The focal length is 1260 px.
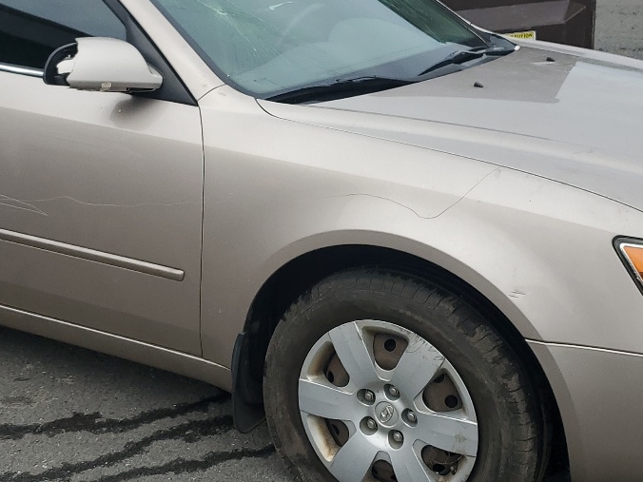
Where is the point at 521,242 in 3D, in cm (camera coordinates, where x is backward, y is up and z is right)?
(-289, 0, 45)

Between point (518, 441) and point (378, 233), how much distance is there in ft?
1.91

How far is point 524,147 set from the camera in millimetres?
3078

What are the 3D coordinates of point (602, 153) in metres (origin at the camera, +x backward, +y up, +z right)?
(-3.08, 0.21, 0.68)

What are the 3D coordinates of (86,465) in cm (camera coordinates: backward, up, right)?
(-357, -64, -67)

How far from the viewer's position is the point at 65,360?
4284mm

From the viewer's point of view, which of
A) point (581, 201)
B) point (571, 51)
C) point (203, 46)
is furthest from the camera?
point (571, 51)

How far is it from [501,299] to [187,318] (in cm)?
96

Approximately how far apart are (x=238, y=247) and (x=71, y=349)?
1.34 m

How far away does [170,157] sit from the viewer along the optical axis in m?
3.34

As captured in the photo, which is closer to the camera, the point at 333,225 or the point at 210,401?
the point at 333,225

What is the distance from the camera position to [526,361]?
2976 millimetres

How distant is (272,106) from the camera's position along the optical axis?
10.9ft

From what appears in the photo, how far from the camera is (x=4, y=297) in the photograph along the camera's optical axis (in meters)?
3.84

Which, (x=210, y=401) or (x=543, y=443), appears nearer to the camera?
(x=543, y=443)

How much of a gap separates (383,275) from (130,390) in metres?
1.30

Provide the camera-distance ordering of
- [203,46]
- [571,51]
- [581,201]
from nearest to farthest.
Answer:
[581,201], [203,46], [571,51]

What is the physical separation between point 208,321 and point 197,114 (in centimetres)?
56

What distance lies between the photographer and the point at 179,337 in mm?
3504

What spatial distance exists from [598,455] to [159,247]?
4.15 ft

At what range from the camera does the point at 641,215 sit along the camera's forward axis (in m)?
2.85

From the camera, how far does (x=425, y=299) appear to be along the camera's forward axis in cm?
300

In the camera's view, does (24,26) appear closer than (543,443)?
No
